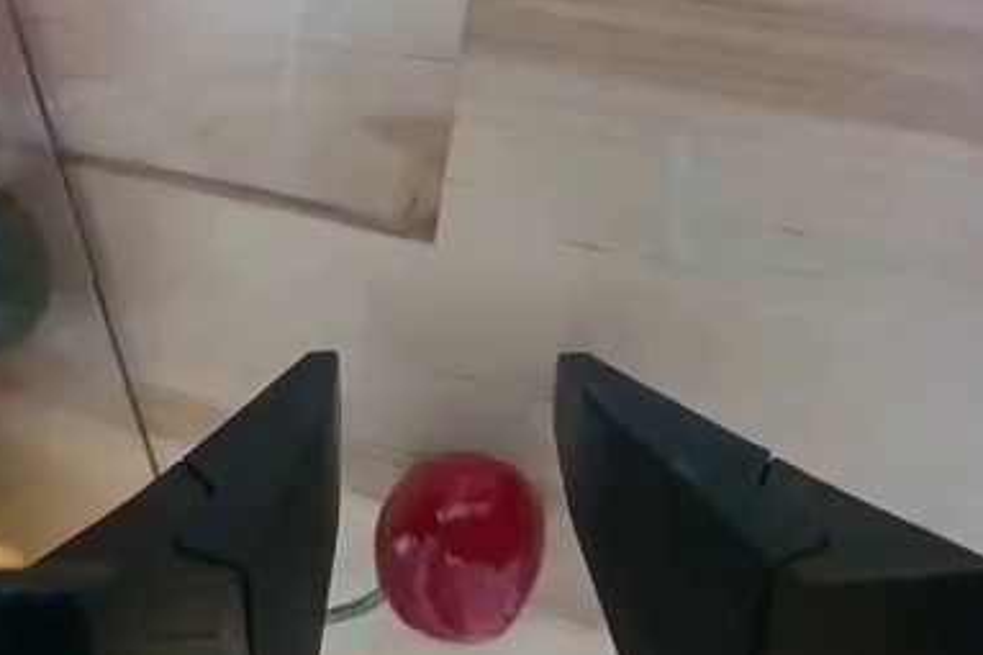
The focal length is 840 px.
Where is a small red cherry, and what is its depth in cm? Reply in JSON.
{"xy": [460, 540], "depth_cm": 10.6}
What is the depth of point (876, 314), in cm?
9.6
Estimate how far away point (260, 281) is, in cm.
11.9
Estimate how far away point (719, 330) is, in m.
0.102
